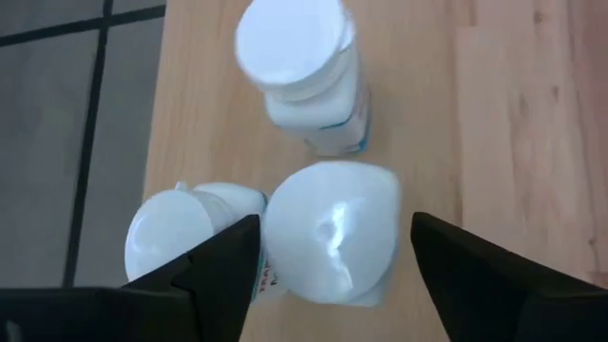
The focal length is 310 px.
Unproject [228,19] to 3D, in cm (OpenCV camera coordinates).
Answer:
(-6.1, -12.0, 23.7)

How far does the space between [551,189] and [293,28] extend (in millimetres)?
289

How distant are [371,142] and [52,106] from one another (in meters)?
1.842

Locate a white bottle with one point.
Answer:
[331,233]

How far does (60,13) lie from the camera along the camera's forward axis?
5.455 ft

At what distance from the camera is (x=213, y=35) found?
0.236 metres

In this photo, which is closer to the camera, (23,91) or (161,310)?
(161,310)

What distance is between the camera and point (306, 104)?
11.3cm

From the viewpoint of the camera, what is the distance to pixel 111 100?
1428mm

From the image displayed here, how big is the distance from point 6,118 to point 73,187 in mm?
689

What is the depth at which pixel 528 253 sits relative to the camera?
268mm

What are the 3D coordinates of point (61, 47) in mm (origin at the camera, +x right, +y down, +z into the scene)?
(-1299, -668, 1609)

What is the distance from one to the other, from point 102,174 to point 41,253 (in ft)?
1.508

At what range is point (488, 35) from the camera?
12.38 inches

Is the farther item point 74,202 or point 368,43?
point 74,202

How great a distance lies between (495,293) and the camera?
0.066 m

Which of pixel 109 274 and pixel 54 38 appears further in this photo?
pixel 54 38

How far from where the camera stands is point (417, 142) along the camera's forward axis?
1.040ft
